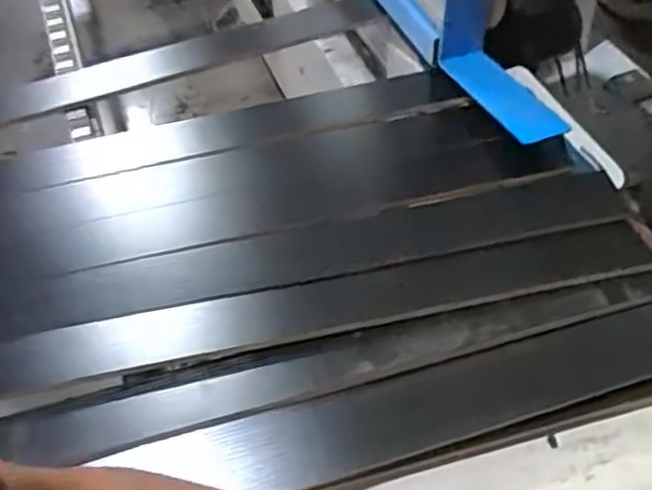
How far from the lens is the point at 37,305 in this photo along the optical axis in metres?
0.90

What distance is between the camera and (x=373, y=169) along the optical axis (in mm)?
1011

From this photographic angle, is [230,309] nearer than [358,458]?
No

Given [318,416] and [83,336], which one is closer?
[318,416]

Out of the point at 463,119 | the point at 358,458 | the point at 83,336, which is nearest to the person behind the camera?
the point at 358,458

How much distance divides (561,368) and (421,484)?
0.698 feet

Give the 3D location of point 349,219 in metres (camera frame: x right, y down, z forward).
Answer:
(0.033, -0.035, 0.952)

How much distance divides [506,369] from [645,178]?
0.56 m

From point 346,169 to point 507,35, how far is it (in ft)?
1.55

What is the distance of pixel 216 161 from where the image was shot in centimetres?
104.7

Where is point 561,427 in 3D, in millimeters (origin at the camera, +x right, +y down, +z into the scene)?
(284, 220, 821)

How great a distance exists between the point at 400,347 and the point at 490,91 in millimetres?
504

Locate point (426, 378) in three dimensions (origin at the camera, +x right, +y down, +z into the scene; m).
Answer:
(0.119, 0.157, 0.806)

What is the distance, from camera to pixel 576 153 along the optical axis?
3.285 feet

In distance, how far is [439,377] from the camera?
31.68 inches

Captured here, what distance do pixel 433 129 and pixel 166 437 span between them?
1.935 ft

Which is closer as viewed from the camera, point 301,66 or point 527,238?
point 527,238

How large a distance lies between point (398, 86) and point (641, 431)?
62.3 centimetres

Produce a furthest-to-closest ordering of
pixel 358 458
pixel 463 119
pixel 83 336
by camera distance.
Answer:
pixel 463 119, pixel 83 336, pixel 358 458

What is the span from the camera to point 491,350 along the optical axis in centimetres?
82.1

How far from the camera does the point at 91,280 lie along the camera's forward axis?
0.92 metres

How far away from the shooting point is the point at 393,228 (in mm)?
942

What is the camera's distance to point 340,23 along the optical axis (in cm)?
125.1
